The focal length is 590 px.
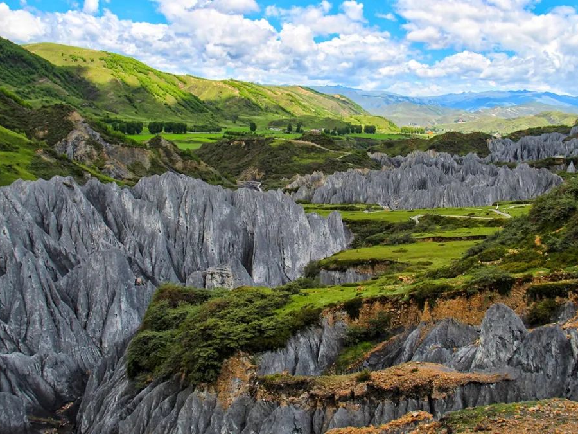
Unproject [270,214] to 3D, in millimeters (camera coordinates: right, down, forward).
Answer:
(-1902, -265, 61431)

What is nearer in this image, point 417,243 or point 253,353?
point 253,353

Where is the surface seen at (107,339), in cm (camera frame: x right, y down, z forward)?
(-1297, 878, 4248)

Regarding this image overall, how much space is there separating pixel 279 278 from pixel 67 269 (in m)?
19.5

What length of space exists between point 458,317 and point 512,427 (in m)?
11.4

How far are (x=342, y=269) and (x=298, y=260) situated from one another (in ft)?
44.6

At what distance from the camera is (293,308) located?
30350 mm

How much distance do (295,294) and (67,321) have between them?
1763 cm

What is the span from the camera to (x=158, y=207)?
59116 mm

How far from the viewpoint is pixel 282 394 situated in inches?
927

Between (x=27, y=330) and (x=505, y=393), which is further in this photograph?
(x=27, y=330)

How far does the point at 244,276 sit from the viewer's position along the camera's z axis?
2000 inches

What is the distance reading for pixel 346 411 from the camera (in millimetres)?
21585

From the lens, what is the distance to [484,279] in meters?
26.1

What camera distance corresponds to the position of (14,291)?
4053 centimetres

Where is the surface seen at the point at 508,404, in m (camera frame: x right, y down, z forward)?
(6.36, 5.44, 16.84)

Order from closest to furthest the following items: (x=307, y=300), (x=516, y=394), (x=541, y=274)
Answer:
(x=516, y=394) < (x=541, y=274) < (x=307, y=300)

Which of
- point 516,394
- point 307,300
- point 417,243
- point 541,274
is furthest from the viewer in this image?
point 417,243

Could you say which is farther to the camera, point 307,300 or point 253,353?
point 307,300

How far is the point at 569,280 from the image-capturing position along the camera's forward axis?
24522 millimetres

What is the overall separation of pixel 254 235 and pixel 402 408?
131 ft

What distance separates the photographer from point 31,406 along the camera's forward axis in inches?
1326

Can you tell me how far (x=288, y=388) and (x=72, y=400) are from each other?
18.6 m
